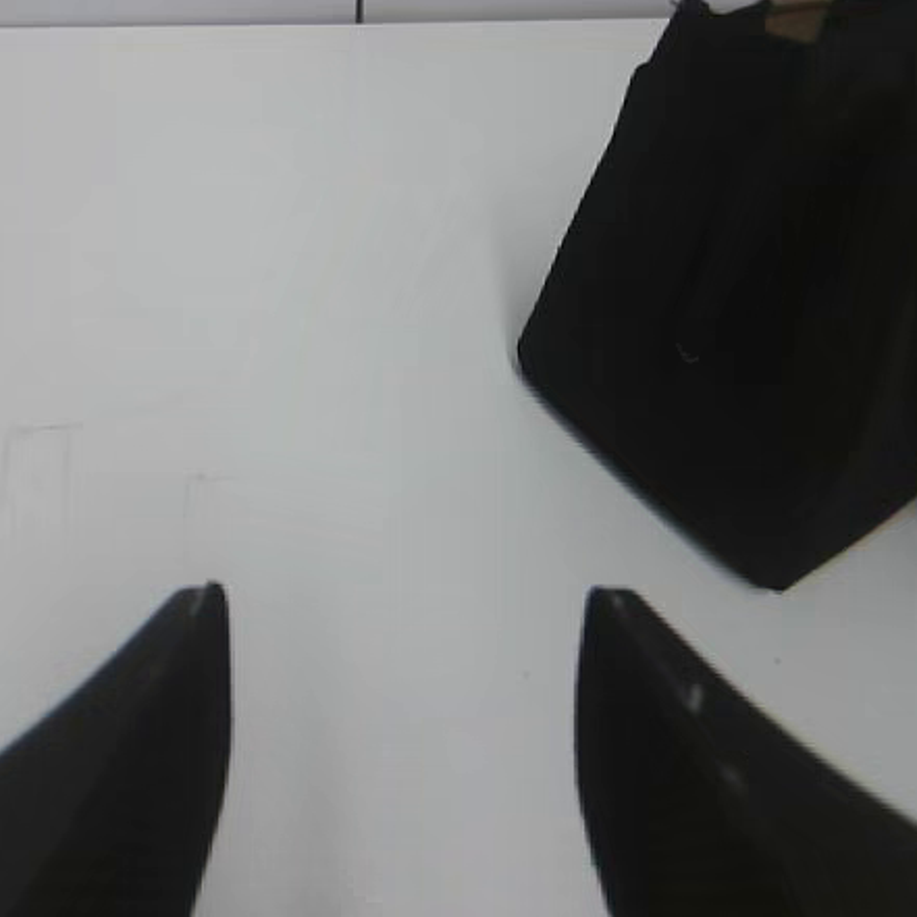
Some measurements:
> State the lateral offset of the black bag at [787, 315] with respect to the gripper tips. Measure in cm.
Right by 13.0 cm.
> how far ahead along the gripper direction is the black bag at [787, 315]
Measure in cm.
Approximately 23.1 cm.
